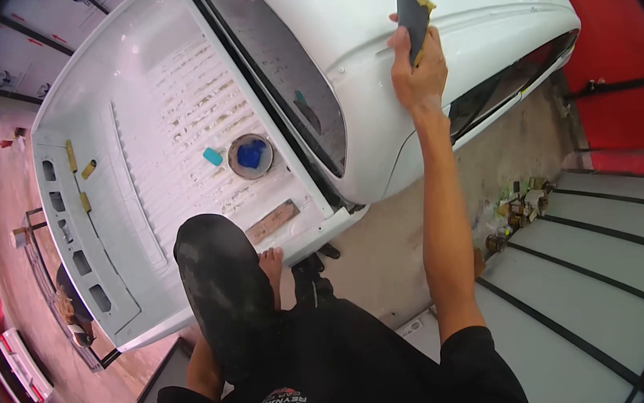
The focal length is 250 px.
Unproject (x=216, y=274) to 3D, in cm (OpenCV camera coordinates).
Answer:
(-14.3, 9.8, 30.1)

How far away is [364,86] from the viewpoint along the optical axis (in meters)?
0.332

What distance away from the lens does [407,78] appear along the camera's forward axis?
25.5 centimetres

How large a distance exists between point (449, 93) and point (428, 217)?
228 millimetres

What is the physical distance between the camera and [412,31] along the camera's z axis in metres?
0.233

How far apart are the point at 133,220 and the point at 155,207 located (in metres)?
0.192

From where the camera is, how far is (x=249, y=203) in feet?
3.961

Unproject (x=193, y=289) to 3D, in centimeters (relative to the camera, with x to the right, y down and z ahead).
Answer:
(-18.3, 12.4, 29.8)

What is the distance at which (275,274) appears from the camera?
2.413 ft

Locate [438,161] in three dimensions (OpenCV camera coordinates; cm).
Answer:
(15.4, -5.4, 29.5)

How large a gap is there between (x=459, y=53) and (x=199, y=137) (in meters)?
1.247

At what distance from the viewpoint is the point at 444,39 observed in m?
0.307

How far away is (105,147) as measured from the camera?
1.089 metres

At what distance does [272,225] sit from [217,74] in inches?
36.64

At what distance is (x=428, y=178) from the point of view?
0.315 metres

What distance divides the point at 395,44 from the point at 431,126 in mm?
114

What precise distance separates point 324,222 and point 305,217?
199mm

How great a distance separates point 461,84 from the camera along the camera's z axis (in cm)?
35.5
